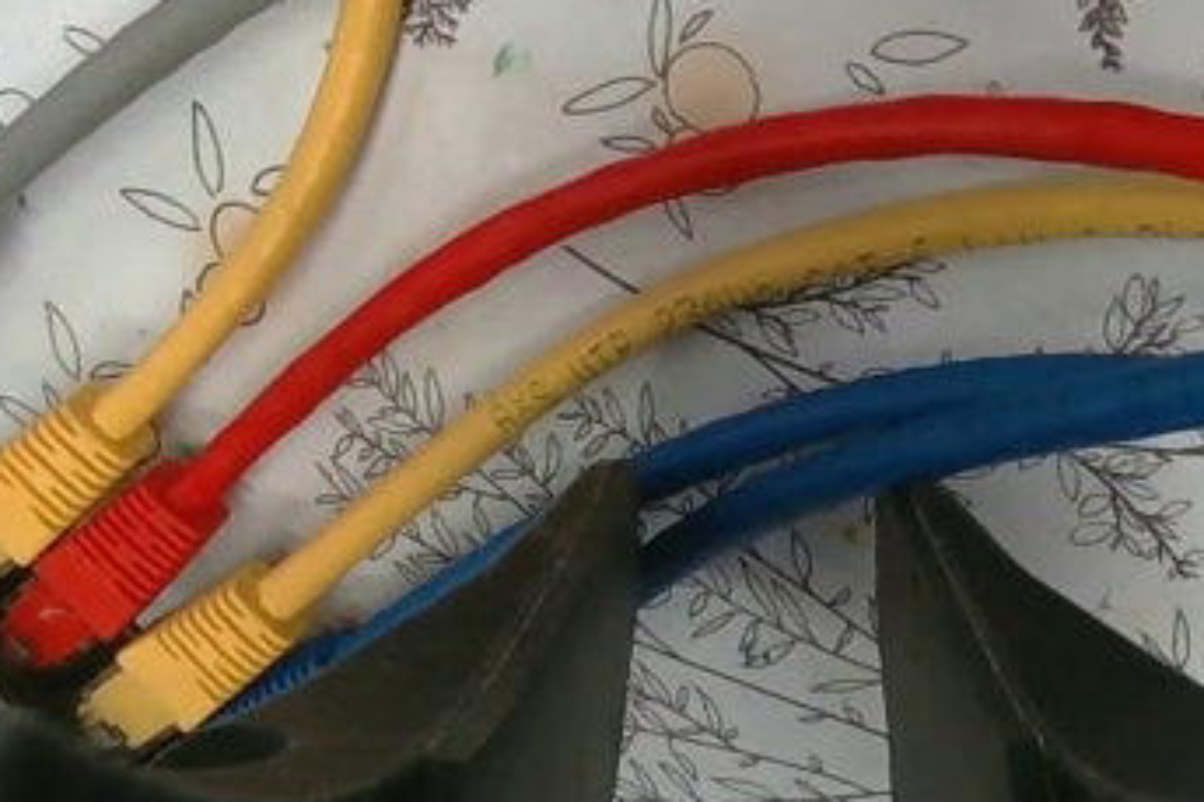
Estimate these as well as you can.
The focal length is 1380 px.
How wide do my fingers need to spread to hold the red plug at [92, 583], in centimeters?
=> 1.3 centimeters
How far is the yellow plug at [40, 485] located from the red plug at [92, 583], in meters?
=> 0.014 meters
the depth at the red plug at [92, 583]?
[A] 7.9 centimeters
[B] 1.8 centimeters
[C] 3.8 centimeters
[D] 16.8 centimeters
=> D
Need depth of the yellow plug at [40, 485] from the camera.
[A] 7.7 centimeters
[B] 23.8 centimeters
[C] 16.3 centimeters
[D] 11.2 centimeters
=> C
